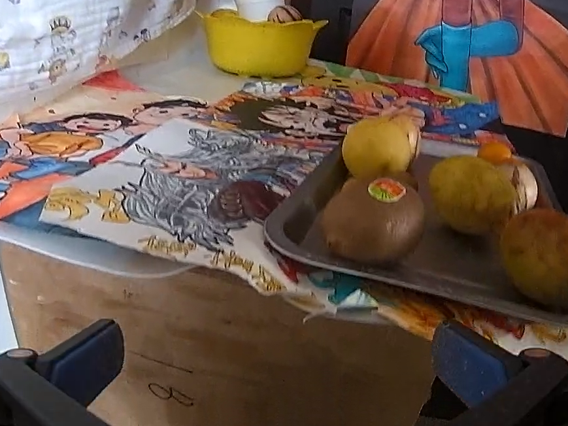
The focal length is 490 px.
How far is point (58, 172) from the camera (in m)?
0.338
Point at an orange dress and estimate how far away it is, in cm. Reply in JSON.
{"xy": [533, 84], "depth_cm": 104.4}
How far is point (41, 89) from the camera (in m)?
0.435
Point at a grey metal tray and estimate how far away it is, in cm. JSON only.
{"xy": [450, 264], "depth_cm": 28.8}
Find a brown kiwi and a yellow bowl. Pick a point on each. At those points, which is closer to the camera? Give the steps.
Brown kiwi: pixel (373, 220), depth ≈ 24.8 cm
Yellow bowl: pixel (257, 49), depth ≈ 73.1 cm
Depths: 24.8 < 73.1
Answer: brown kiwi
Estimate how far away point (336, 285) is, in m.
0.247
